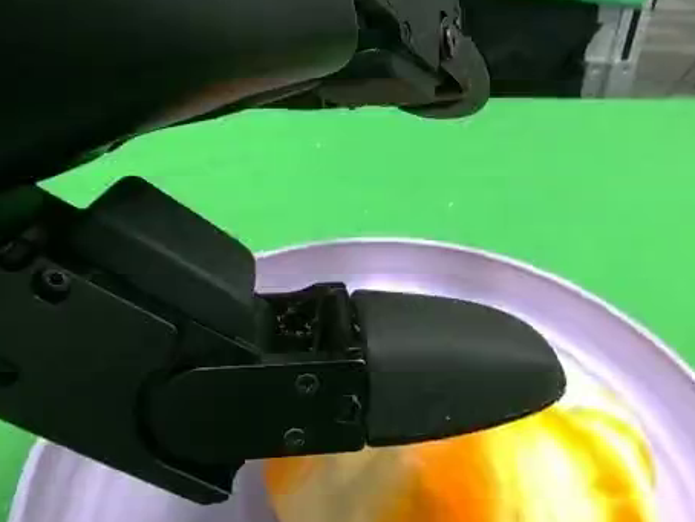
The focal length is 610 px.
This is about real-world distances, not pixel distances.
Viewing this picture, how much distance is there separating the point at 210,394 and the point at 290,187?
26.7 cm

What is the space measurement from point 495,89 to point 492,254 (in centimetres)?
63.6

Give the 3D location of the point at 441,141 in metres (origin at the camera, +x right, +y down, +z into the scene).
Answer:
(0.064, -0.081, 0.405)

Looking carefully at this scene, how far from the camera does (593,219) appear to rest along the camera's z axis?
0.322 metres

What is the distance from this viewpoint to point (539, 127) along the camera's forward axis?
1.410 ft

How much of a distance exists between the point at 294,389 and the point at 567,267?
0.734 feet

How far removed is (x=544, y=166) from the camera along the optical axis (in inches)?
14.88

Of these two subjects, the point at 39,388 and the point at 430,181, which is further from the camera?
the point at 430,181

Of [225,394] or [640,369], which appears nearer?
[225,394]

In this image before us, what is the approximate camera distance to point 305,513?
13.5 centimetres

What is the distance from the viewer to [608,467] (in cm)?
13.7

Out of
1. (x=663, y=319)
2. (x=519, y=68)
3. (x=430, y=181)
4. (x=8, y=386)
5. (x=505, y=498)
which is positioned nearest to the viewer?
(x=8, y=386)

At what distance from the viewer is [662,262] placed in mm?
288

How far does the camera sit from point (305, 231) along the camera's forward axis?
1.004ft

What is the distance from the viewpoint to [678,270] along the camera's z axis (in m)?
0.284

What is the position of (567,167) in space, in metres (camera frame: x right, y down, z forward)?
(0.140, -0.060, 0.376)

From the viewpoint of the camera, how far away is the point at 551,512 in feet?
0.412

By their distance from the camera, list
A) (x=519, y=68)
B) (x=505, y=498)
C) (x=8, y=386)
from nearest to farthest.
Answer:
(x=8, y=386) < (x=505, y=498) < (x=519, y=68)

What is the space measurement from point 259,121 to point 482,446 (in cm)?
33.6

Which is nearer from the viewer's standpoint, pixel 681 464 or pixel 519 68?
pixel 681 464

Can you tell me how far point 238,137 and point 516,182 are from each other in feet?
0.602

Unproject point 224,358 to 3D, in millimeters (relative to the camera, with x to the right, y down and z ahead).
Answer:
(-17, 14, 87)

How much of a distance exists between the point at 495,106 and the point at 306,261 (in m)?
0.289
